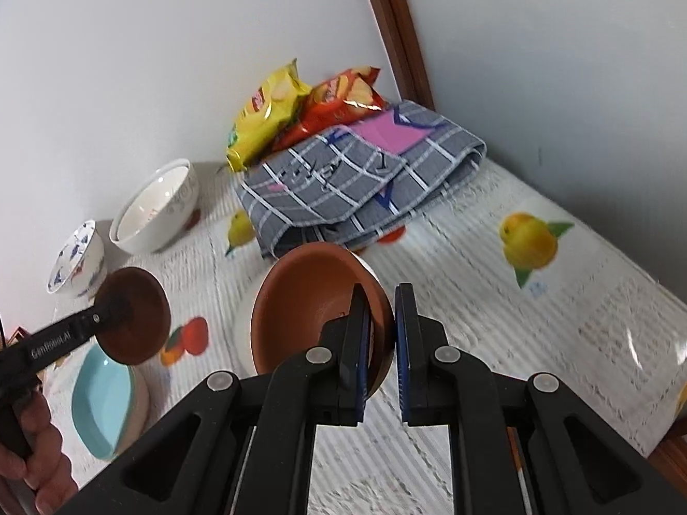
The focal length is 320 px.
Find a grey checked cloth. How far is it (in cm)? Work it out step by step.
Pixel: (334, 187)
Opposite edges: (255, 231), (465, 129)
Size in the image = sqrt((465 - 255)**2 + (231 - 129)**2) = 233 px
True size ~ 24.4 cm
Distance from the camera = focal length * true size / size in the image = 320 * 24.4 / 233 = 33.5 cm
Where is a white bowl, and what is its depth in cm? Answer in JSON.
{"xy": [144, 213], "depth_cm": 47.1}
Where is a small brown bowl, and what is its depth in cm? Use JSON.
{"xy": [308, 290], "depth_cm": 12.6}
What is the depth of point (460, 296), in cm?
25.5
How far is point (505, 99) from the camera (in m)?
0.45
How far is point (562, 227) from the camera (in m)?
0.27
